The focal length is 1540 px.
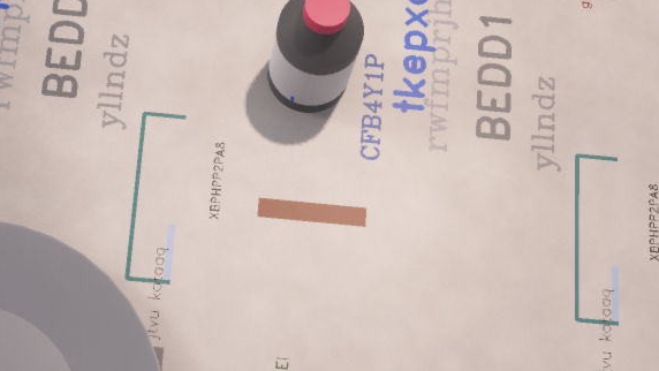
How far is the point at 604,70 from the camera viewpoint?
116.1cm

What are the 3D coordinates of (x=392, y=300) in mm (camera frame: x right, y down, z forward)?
(44, 80, 1084)

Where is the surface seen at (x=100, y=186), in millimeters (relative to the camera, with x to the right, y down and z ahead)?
(-162, 0, 1084)

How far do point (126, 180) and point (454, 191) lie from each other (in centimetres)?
23.6

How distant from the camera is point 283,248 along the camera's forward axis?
1086 millimetres

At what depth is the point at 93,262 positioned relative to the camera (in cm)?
106.6

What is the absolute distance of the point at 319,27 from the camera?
101.5 cm

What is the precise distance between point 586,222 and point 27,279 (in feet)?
1.31

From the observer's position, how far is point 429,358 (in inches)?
42.30

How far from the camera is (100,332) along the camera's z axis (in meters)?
1.04

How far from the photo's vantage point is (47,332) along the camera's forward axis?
3.419ft

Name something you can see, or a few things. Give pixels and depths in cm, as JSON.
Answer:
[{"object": "bottle", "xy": [315, 48], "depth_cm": 103.3}]

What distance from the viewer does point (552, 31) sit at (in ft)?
3.83
